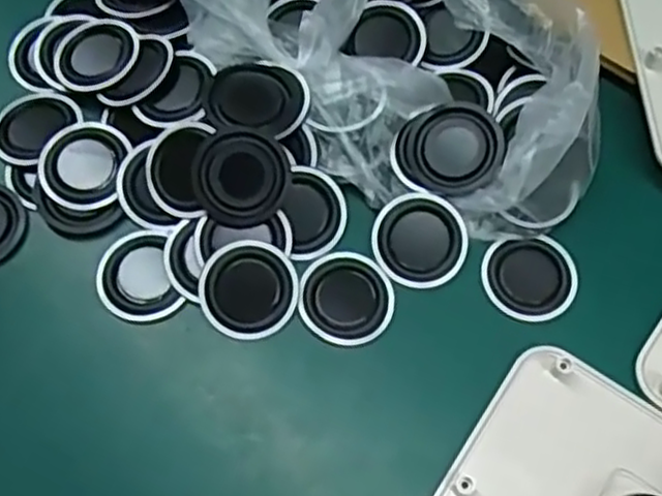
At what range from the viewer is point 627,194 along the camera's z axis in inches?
12.85

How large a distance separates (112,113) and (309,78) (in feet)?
0.288

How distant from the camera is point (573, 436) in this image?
283 millimetres

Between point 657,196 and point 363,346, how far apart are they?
0.145 m

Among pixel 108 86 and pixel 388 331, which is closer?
pixel 388 331

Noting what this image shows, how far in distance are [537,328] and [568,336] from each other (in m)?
0.013

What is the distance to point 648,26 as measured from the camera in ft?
1.128

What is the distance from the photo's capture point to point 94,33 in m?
0.343

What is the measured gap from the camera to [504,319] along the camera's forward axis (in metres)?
0.303

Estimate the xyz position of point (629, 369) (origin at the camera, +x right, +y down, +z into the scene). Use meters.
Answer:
(0.117, 0.048, 0.294)

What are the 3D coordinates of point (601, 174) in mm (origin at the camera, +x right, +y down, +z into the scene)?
(118, -32, 329)

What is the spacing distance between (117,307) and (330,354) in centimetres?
8.7

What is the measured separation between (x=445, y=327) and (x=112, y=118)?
0.169m

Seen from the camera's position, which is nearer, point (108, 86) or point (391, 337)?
point (391, 337)

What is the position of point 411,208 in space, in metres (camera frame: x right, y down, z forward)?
(0.033, -0.016, 0.312)

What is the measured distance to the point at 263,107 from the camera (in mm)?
311

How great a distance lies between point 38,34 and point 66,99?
0.122ft

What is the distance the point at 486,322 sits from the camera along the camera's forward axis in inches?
11.92

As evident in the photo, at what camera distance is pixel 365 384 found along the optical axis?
295 mm

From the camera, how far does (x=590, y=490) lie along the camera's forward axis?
276 mm

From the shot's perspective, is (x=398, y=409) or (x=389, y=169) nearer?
(x=398, y=409)
